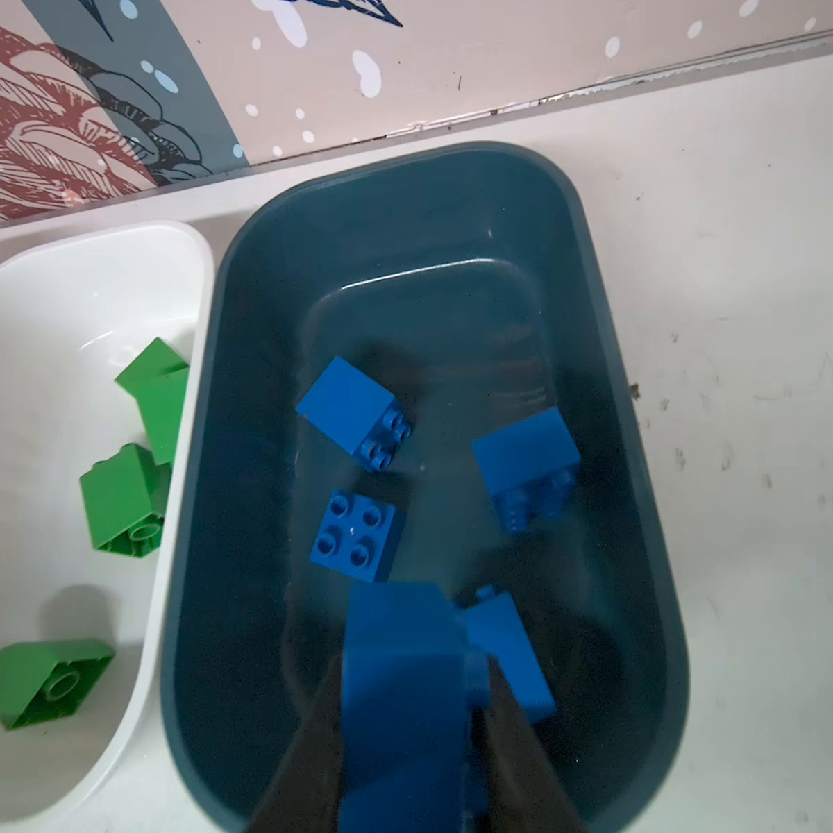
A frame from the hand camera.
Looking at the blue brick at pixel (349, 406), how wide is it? 3.1 cm
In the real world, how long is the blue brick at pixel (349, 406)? 4.8 cm
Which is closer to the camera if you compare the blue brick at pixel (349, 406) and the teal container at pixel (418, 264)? the blue brick
